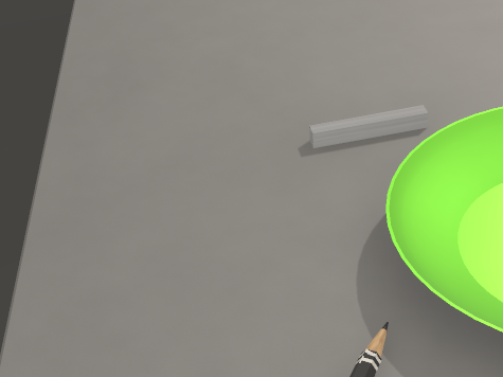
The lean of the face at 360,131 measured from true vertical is 0°.
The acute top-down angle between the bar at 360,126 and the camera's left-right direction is 11°.
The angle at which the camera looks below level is 37°.
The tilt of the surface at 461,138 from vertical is 54°.
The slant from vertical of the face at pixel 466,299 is 59°.
